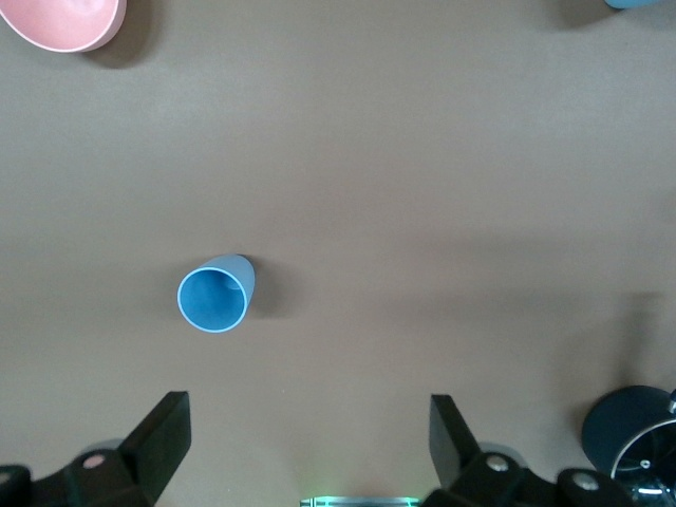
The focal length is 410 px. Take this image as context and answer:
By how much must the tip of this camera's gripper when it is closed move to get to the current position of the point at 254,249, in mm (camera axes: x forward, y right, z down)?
(388, -106, -67)

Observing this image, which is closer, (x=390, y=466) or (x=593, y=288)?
(x=593, y=288)

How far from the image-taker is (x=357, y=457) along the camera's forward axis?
2.103 ft

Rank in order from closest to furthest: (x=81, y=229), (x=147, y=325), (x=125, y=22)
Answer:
(x=125, y=22) < (x=81, y=229) < (x=147, y=325)

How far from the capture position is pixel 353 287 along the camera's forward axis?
22.30 inches

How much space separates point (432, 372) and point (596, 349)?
241 mm

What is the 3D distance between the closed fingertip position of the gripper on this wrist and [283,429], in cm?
51.3

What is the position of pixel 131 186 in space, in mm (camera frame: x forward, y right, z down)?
(530, -273, -90)

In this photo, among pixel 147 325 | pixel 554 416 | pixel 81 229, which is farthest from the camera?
pixel 554 416

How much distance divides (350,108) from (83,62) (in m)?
0.328

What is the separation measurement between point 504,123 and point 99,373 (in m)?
0.664

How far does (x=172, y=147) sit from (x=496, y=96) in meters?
0.412

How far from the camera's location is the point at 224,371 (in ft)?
1.966

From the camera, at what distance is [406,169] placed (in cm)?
52.6

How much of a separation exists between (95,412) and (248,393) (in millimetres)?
238

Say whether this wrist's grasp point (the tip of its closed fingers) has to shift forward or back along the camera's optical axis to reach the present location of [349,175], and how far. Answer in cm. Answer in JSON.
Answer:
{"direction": "forward", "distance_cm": 36.4}

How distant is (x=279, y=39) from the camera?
486mm

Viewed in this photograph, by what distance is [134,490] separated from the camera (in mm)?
89

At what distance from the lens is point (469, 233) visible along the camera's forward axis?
54.8 cm

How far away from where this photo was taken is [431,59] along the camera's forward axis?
492 millimetres

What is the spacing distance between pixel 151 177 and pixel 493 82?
448 millimetres

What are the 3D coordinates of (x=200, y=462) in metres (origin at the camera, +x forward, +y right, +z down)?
(0.642, -0.222, 0.328)

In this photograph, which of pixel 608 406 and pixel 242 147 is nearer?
pixel 242 147

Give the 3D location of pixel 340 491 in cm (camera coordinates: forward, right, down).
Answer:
(65.9, 0.0, 38.4)

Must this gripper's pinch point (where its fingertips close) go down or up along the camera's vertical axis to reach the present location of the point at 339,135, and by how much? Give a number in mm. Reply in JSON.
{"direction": "up", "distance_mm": 210}

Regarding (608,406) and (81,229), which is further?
(608,406)

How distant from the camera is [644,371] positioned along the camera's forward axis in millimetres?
602
